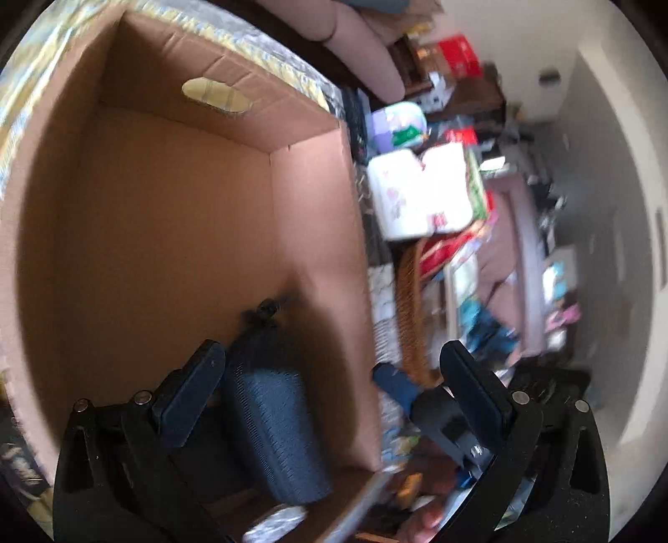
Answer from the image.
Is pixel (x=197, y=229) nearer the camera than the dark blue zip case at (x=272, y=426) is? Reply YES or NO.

NO

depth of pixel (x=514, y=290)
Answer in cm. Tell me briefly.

The camera is separated from pixel (x=514, y=290) by 146.8 centimeters.

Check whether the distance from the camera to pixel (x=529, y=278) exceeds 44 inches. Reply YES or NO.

YES

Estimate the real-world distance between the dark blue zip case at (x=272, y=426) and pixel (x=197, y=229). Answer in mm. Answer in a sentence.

Measured in 3D, the distance from the dark blue zip case at (x=272, y=426) to pixel (x=197, y=229) is 158 millimeters.

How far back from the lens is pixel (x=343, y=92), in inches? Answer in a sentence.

Relative to the camera, pixel (x=343, y=92) sits at a depth of 17.6 inches.

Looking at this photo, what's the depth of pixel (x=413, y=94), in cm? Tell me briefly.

The distance between the lens and pixel (x=413, y=94) is 113.2 centimeters.

